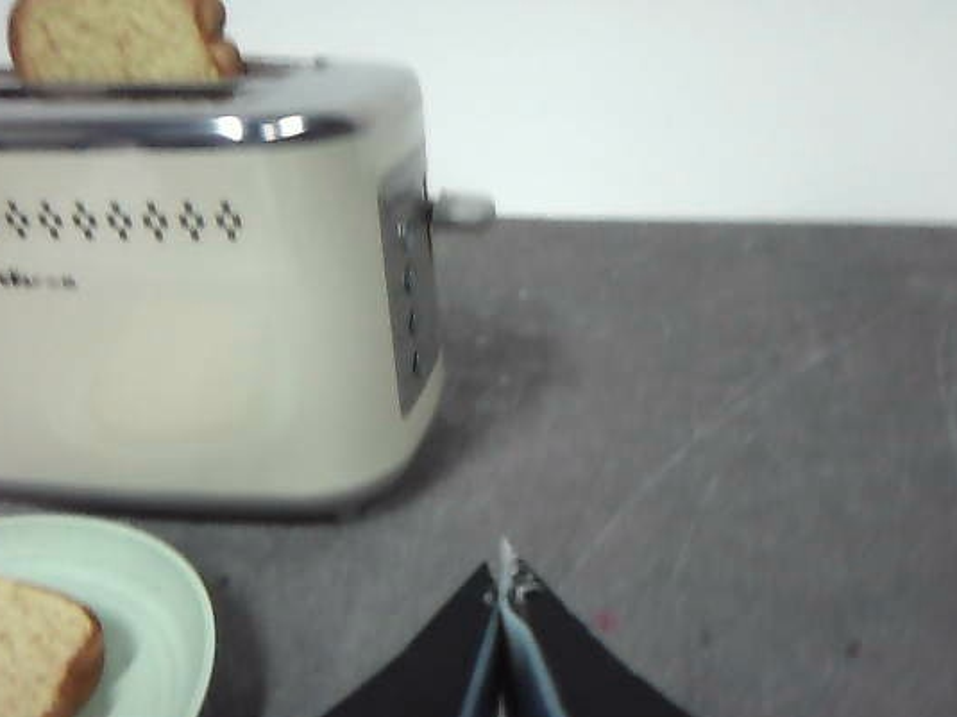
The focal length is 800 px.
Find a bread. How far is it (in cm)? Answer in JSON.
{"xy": [63, 40], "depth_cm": 35.7}
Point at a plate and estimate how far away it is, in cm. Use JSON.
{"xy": [151, 603], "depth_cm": 31.6}
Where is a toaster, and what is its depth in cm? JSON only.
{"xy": [181, 303], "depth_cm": 30.5}
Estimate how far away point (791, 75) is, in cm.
67.4
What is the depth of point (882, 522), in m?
0.361
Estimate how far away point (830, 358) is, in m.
0.499
